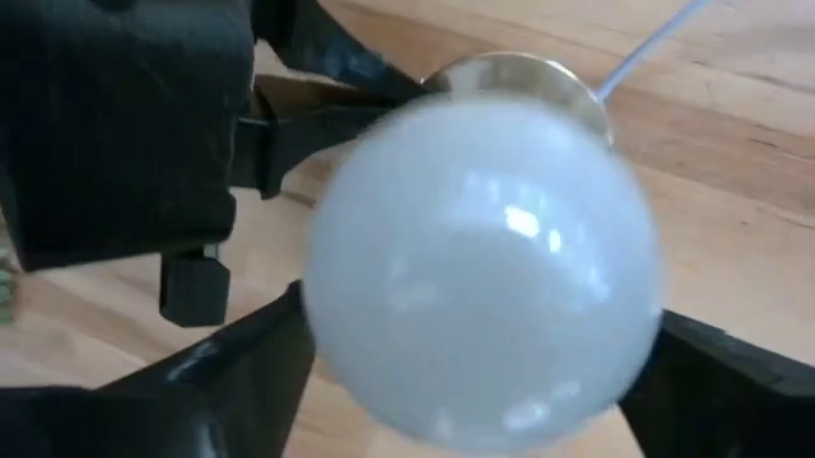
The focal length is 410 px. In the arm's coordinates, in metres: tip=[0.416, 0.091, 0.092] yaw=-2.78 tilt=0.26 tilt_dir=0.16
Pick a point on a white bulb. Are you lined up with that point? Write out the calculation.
White bulb: pixel (481, 279)
Spot straight below the gripper: (452, 302)
Error right in the image: about 0.009 m
Error up in the image: about 0.021 m
Image right, in the arm's axes = (cos(yaw), sin(yaw)) = (cos(-2.78), sin(-2.78)) = (-0.935, -0.354)
Image up, in the arm's axes = (-sin(yaw), cos(yaw)) = (0.354, -0.935)
Move = error right * image right + error up * image up = 0.009 * (-0.935, -0.354) + 0.021 * (0.354, -0.935) = (-0.001, -0.023) m
Target = tip + move = (0.416, 0.091) + (-0.001, -0.023) = (0.415, 0.068) m
Length of the move = sqrt((-0.001)^2 + (-0.023)^2) = 0.023 m
Lined up (within 0.02 m)? 0.023 >= 0.02, so no
